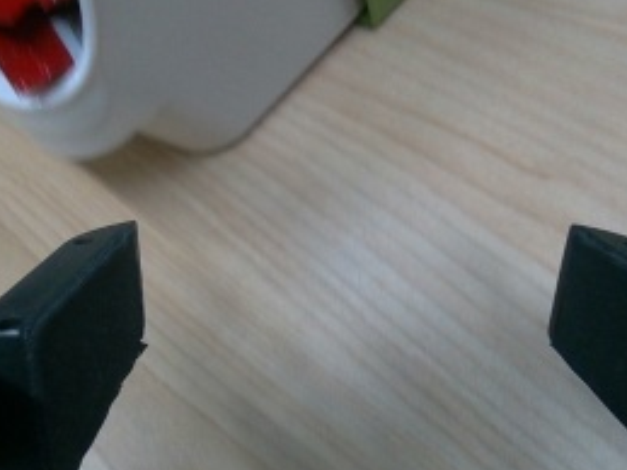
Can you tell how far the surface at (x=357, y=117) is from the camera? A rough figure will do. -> 18 centimetres
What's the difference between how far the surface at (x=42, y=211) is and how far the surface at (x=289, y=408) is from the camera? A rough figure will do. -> 3 centimetres
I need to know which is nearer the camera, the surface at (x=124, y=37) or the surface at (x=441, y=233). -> the surface at (x=124, y=37)
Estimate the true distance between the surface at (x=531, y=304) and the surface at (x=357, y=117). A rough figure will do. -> 8 centimetres
